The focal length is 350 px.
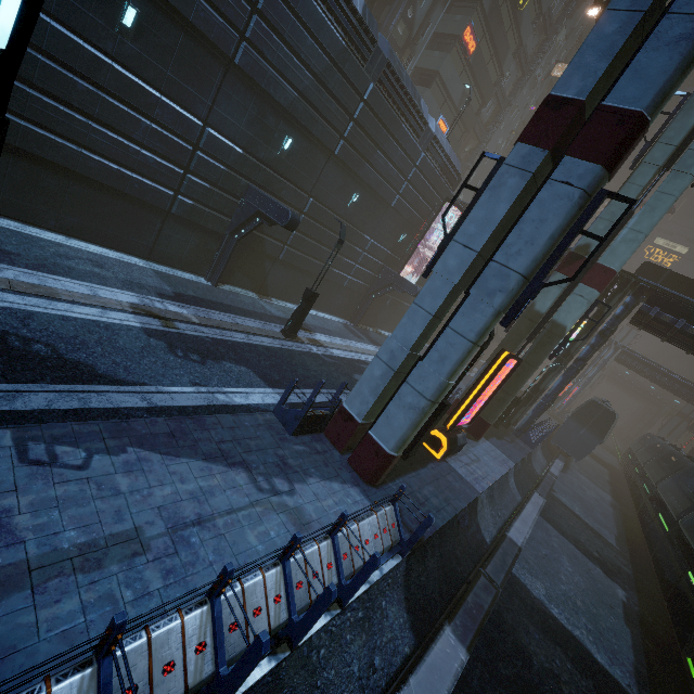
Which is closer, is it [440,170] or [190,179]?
[190,179]

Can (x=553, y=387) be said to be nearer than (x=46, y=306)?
No

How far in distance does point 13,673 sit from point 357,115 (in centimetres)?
2035

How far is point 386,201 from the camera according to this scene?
21.8 m

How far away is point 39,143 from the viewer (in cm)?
1073

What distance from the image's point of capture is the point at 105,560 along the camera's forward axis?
4727 millimetres

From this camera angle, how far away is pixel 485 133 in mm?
41188

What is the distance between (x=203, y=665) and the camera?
4004mm

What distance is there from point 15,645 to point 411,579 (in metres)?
7.24

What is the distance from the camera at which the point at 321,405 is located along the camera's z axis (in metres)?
12.2

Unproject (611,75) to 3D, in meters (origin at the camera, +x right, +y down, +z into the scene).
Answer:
(5.70, -5.86, 7.48)

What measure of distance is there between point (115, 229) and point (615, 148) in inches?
623

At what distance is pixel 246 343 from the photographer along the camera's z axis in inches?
519

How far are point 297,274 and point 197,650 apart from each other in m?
18.7

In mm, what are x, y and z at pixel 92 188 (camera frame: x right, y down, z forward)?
(-9051, -5655, 12352)

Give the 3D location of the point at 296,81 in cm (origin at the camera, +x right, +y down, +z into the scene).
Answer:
(-209, -1101, 1441)

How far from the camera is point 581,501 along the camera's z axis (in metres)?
23.2

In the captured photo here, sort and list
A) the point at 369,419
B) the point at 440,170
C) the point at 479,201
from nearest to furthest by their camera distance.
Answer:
the point at 479,201 < the point at 369,419 < the point at 440,170

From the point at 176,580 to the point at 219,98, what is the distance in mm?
15430

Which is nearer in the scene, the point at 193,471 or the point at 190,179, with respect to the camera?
the point at 193,471

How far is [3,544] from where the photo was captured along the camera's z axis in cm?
429

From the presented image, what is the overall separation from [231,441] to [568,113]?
10.4 meters

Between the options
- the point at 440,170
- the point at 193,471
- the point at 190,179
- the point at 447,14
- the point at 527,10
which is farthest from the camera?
the point at 527,10
